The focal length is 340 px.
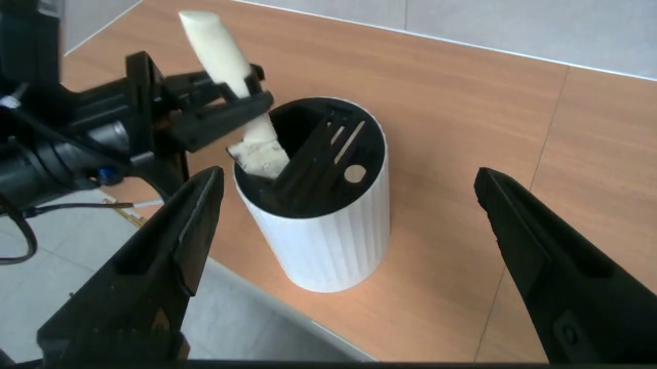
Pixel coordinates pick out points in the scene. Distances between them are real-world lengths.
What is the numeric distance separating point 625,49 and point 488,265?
16.52 inches

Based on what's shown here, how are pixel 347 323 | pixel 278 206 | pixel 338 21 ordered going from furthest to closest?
pixel 338 21
pixel 347 323
pixel 278 206

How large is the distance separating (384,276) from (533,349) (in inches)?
7.31

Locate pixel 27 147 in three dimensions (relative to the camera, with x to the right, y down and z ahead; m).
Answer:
(-0.206, -0.025, 0.229)

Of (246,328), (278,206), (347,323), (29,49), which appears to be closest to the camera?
(29,49)

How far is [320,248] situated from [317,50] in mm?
514

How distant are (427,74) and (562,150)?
0.254 m

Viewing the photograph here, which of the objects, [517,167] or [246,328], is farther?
[246,328]

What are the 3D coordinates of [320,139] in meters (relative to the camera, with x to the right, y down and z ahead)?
(-0.006, -0.041, 0.315)

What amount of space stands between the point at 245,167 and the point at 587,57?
24.04 inches

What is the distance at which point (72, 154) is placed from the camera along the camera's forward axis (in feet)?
0.773

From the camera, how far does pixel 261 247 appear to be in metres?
0.498

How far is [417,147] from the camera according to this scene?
0.561 m

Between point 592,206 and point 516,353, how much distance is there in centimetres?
23.9

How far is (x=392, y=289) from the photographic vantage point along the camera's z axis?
17.53 inches

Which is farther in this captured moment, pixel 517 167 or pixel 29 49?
pixel 517 167

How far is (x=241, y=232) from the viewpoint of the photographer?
1.638ft

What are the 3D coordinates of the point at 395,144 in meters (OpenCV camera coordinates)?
(0.116, -0.067, 0.567)

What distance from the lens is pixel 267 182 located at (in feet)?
0.976

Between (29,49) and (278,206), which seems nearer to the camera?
(29,49)

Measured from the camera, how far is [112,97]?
23.2cm

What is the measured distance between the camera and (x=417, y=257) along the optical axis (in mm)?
461

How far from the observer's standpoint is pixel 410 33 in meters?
0.688
